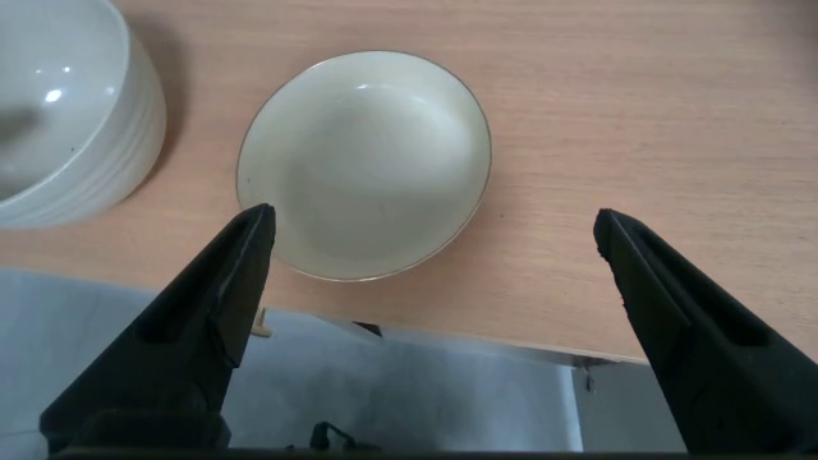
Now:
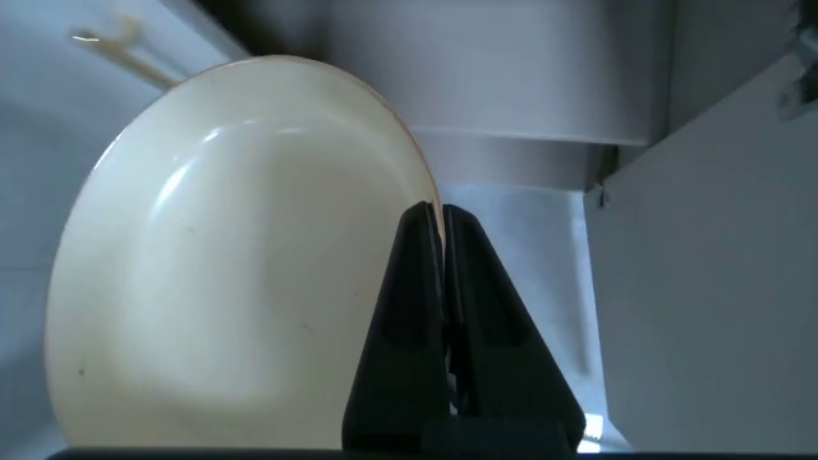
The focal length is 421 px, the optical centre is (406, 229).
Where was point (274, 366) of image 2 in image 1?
out of view
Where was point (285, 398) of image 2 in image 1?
out of view
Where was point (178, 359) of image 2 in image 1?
out of view
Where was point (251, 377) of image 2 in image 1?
out of view
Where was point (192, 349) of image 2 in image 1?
out of view
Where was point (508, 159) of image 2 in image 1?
hidden
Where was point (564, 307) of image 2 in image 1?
out of view
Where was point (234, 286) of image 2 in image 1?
out of view
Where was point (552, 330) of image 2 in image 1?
out of view
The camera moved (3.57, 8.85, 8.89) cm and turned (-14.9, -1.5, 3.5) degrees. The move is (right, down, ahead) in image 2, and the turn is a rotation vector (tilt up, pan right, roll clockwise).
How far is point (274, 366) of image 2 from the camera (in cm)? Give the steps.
In image 1: out of view, so can't triangulate
Estimated depth ≈ 27.1 cm
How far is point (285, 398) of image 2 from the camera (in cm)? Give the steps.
In image 1: out of view, so can't triangulate
Estimated depth ≈ 26.4 cm
